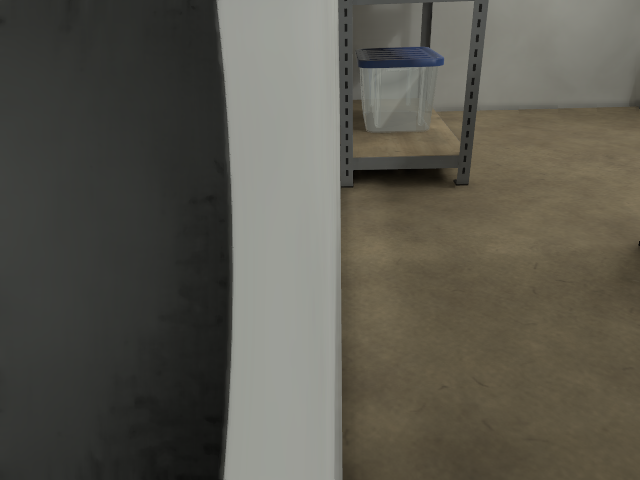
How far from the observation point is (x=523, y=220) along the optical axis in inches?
51.42

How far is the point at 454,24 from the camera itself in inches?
90.39

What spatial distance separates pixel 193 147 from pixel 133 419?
187 millimetres

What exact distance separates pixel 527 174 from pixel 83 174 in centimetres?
163.0

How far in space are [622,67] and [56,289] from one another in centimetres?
279.6

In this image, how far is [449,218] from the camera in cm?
133.3

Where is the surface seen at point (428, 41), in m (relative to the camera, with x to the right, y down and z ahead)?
(0.483, -0.883, 2.192)

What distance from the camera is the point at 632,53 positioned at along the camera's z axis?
232.6cm

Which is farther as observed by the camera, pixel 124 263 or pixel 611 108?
pixel 611 108

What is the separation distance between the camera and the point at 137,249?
251mm

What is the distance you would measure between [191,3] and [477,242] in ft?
3.26

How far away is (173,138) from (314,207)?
0.829ft

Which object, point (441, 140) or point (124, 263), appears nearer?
point (124, 263)

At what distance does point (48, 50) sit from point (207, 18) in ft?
0.79

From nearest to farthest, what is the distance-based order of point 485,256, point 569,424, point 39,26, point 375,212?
point 39,26, point 569,424, point 485,256, point 375,212

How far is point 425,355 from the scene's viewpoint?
2.757ft

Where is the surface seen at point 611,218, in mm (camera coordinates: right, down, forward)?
(769, -57, 1299)

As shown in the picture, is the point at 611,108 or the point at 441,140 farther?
the point at 611,108

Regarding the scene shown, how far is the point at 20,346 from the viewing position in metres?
0.16

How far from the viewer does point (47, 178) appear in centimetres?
17.5

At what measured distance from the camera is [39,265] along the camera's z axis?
17.0cm

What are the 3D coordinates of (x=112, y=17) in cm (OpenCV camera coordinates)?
(-9.6, -10.2, 22.7)

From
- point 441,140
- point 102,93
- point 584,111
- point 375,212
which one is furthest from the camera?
point 584,111
